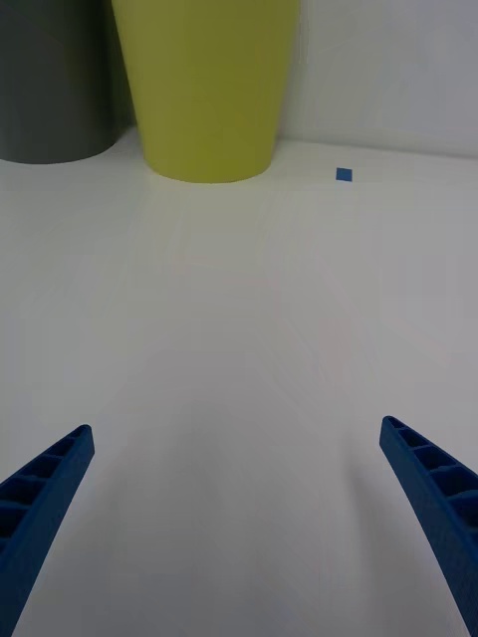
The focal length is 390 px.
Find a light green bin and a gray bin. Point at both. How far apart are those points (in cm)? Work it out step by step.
Light green bin: pixel (205, 85), depth ≈ 36.6 cm
Gray bin: pixel (53, 81), depth ≈ 40.2 cm
Offset across the image ≈ 16.4 cm
Depth offset = 40.2 − 36.6 = 3.6 cm
Distance = √(offset across the image² + depth offset²) = √(16.4² + 3.6²) = 16.8 cm
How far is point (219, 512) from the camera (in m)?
0.178
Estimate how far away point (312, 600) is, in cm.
15.4
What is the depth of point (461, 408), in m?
0.226
